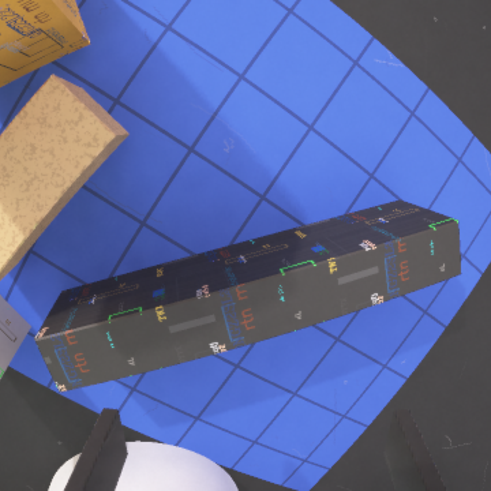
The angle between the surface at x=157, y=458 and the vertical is 5 deg.
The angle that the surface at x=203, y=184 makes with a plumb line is 90 deg.
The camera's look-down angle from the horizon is 72 deg.
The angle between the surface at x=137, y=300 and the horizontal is 90 deg.
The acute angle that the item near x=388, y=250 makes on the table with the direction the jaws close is 12 deg.
